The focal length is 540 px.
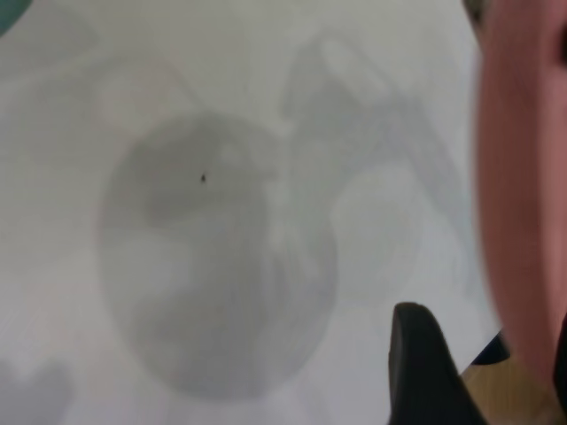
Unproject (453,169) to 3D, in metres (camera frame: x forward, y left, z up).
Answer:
(0.627, -0.188, 0.057)

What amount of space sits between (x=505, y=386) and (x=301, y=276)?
1983mm

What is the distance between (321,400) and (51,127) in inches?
10.73

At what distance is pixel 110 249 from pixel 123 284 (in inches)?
0.93

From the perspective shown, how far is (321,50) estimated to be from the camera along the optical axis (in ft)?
1.70

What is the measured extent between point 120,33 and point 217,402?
0.26 m

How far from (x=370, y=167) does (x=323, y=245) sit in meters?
0.11

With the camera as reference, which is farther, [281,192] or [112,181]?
[281,192]

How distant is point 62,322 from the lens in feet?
1.02

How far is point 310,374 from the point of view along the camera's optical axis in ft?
1.37

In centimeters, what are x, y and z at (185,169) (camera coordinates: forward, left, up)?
(38.8, 7.4, 3.6)

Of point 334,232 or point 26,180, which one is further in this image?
point 334,232

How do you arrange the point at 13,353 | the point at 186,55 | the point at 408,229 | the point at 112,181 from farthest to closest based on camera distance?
the point at 408,229 > the point at 186,55 > the point at 112,181 > the point at 13,353

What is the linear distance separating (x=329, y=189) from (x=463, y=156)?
0.24 metres

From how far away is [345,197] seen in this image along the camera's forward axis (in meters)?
0.49

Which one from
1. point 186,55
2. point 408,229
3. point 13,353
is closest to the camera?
point 13,353

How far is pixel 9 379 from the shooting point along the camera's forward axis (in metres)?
0.29

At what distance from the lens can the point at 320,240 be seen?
460 millimetres

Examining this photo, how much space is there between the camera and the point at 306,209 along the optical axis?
0.46 metres

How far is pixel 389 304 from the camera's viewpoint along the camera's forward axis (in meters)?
0.50

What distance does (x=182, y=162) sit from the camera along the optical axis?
1.273ft

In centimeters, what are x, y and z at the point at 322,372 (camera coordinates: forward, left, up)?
(42.7, -2.5, -12.0)
